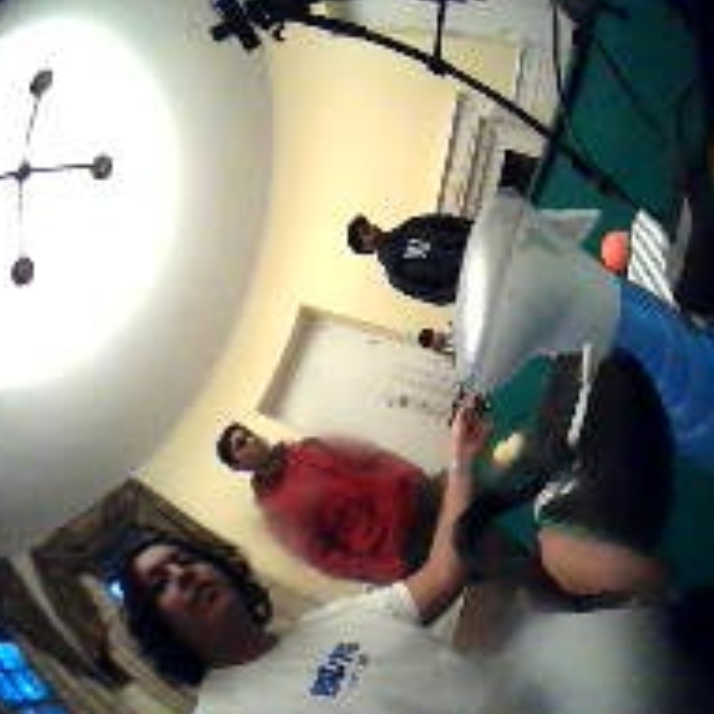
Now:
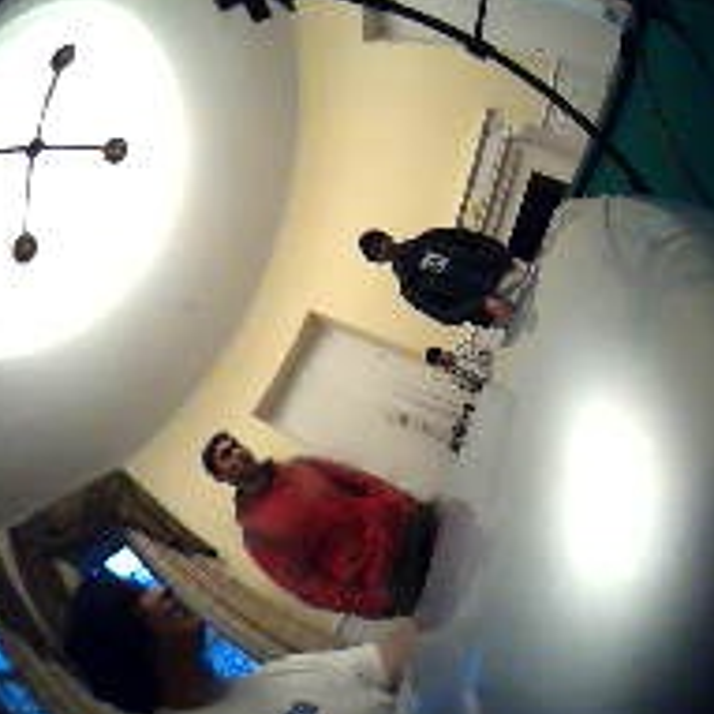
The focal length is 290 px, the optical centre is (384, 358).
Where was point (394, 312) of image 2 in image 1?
[384, 299]
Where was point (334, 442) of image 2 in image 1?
[336, 429]
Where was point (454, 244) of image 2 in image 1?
[434, 229]
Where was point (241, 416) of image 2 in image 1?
[245, 413]
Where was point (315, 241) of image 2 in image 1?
[301, 236]
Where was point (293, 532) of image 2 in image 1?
[311, 508]
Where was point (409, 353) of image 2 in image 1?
[402, 337]
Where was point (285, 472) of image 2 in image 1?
[299, 453]
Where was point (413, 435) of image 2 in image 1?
[413, 416]
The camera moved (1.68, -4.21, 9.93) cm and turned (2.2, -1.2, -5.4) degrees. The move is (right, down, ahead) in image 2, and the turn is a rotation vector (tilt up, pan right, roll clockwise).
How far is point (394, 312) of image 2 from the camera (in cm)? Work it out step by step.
In image 1: (384, 299)
Lens distortion: small
Without the rotation = (384, 299) rotated by (-2.2, 1.2, 5.4) degrees = (395, 311)
Parallax in x = 395 - 394 = 1 px, too small to triangulate
Depth ≈ 329.8 cm
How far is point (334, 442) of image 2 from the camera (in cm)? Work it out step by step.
In image 1: (336, 429)
Lens distortion: small
Without the rotation = (336, 429) rotated by (-2.2, 1.2, 5.4) degrees = (335, 436)
Parallax in y = 436 - 442 = -6 px, too small to triangulate
Depth ≈ 305.8 cm
